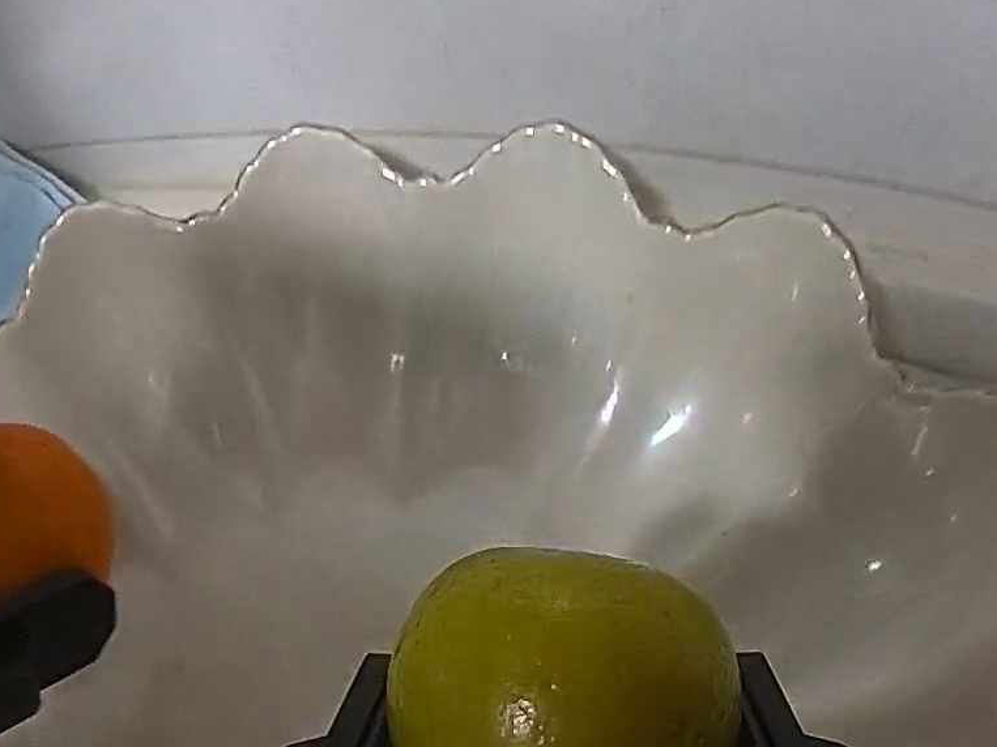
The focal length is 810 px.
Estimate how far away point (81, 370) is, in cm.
17.9
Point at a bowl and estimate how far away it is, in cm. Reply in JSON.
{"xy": [352, 378], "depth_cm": 19.4}
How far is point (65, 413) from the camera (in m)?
0.178
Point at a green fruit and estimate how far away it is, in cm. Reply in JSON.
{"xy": [562, 696], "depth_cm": 8.6}
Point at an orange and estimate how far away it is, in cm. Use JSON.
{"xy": [3, 507], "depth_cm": 11.2}
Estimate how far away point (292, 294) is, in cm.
18.9
